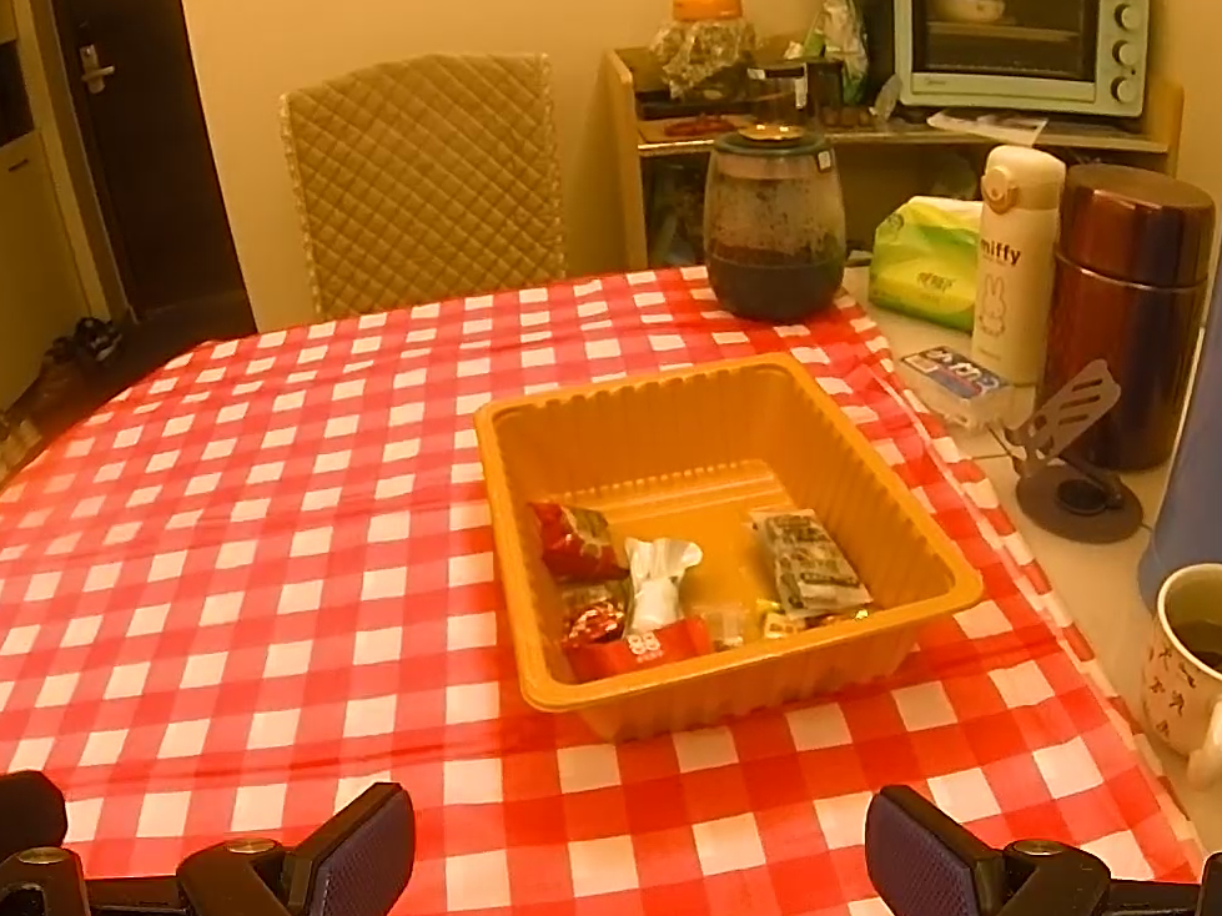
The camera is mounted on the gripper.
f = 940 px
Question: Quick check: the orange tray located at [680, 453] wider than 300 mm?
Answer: Nope.

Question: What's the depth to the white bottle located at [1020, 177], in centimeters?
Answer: 59.1 cm.

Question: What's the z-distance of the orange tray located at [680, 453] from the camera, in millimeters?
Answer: 610 mm.

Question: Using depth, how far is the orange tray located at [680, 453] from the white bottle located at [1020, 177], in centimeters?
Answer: 32.3 cm.

